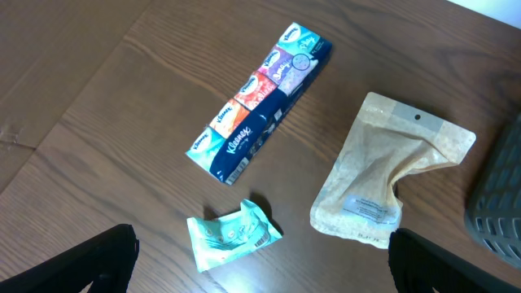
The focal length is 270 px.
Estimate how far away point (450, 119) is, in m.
0.409
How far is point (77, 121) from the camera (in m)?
0.478
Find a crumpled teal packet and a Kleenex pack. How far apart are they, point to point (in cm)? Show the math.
Crumpled teal packet: at (234, 234), depth ≈ 37.6 cm
Kleenex pack: at (260, 98), depth ≈ 38.4 cm
Difference across the image ≈ 19.9 cm
Depth difference = 38.4 − 37.6 = 0.8 cm
Distance = √(difference across the image² + depth difference²) = √(19.9² + 0.8²) = 19.9 cm
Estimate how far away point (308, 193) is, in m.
0.406
